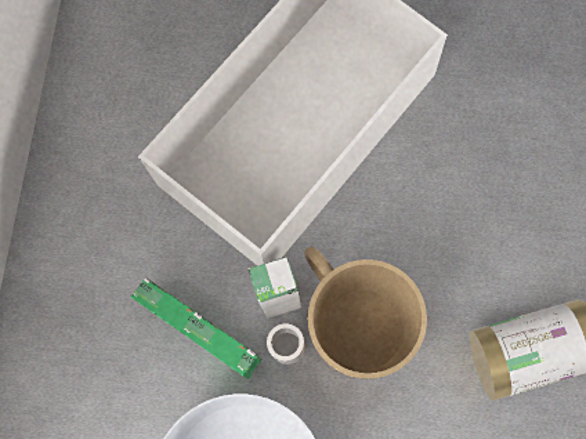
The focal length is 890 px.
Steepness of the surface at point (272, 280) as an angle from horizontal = 0°
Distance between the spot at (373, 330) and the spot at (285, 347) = 7.9 cm
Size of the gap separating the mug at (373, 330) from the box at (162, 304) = 4.8 cm
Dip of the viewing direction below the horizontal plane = 77°
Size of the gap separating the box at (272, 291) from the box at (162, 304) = 3.2 cm
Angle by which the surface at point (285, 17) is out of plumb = 0°
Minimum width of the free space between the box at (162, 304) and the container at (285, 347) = 0.9 cm
